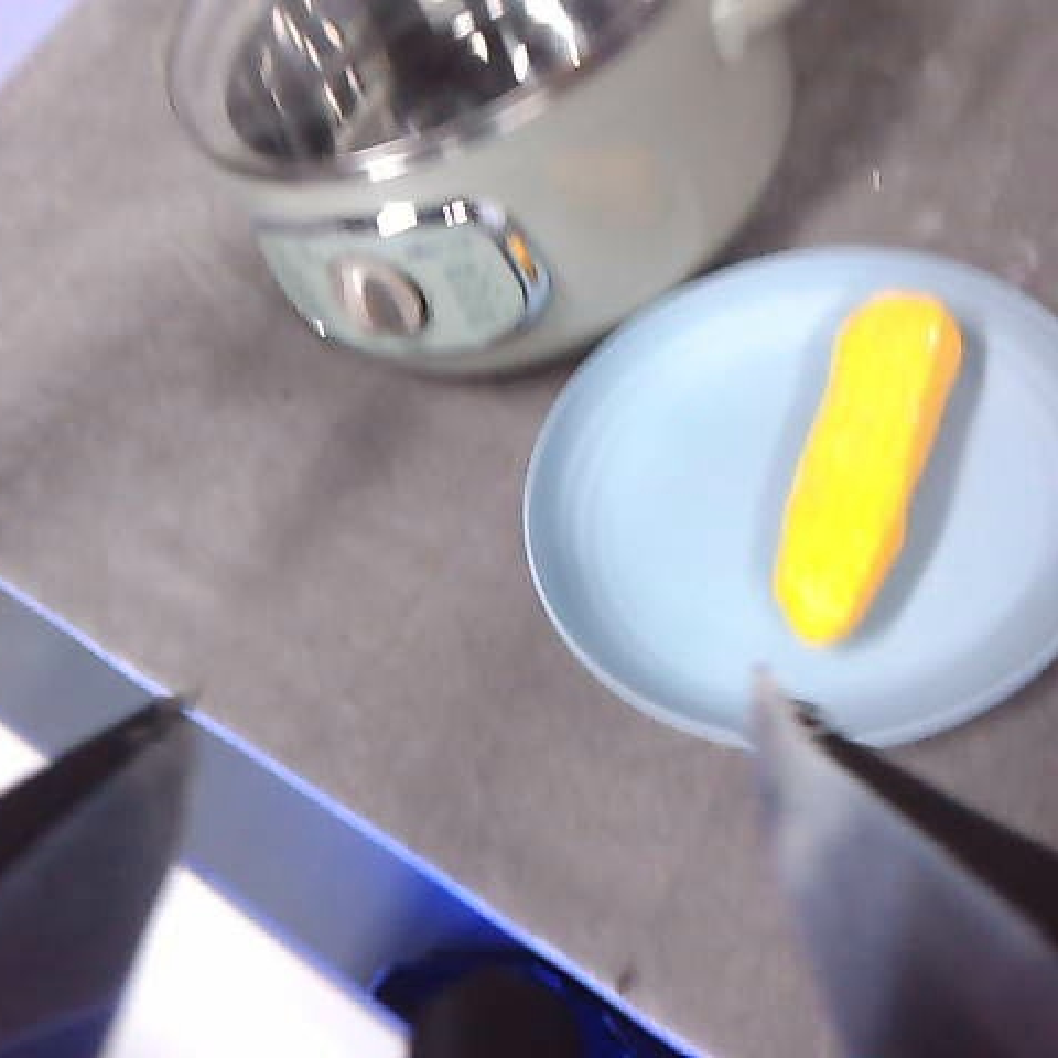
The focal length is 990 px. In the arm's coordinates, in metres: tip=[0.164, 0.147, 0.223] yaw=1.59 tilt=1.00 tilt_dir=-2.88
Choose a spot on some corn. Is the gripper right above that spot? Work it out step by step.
Corn: at (869, 463)
Spot straight below the gripper: (716, 979)
Offset right in the image ≈ 0.074 m
Offset up in the image ≈ 0.144 m
Image right, in the arm's axes = (cos(yaw), sin(yaw)) = (cos(1.59), sin(1.59)) = (-0.019, 1.000)
Image up, in the arm's axes = (-sin(yaw), cos(yaw)) = (-1.000, -0.019)
Move = offset right × image right + offset up × image up = 0.074 × (-0.019, 1.000) + 0.144 × (-1.000, -0.019) = (-0.145, 0.071) m
Target = tip + move = (0.164, 0.147) + (-0.145, 0.071) = (0.019, 0.218) m
Length of the move = √((-0.145)² + 0.071²) = 0.161 m
Lined up (within 0.02 m)? 0.161 ≥ 0.02, so no
